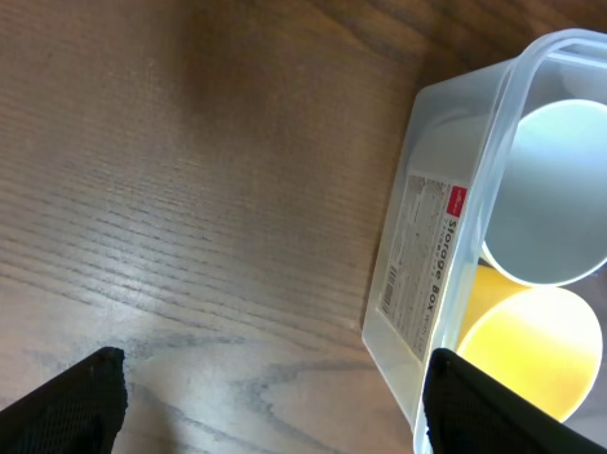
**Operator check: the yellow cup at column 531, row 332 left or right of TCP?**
right

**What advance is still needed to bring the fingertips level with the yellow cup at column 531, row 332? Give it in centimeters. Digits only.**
8.4

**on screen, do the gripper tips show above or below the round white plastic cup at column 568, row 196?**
below

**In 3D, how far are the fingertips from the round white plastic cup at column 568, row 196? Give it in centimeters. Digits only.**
18.5

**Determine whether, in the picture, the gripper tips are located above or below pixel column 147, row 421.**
above

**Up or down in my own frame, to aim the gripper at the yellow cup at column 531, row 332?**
down

